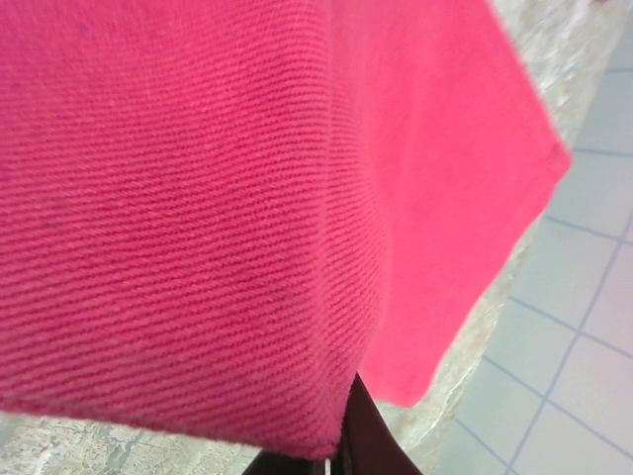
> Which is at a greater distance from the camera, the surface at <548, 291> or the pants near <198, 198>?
surface at <548, 291>
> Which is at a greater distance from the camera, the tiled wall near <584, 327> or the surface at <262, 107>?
tiled wall near <584, 327>
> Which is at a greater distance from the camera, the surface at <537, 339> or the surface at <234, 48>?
surface at <537, 339>
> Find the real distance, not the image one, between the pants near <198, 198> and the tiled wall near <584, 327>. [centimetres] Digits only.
34.2
